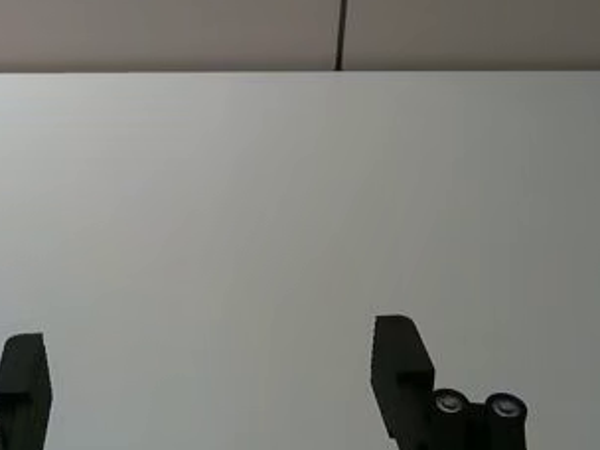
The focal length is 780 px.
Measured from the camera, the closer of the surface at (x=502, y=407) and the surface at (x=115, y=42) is the surface at (x=502, y=407).
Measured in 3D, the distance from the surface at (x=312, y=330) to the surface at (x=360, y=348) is 23mm.
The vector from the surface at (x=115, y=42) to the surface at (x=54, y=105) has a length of 68mm.
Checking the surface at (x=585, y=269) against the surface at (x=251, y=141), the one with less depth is the surface at (x=585, y=269).
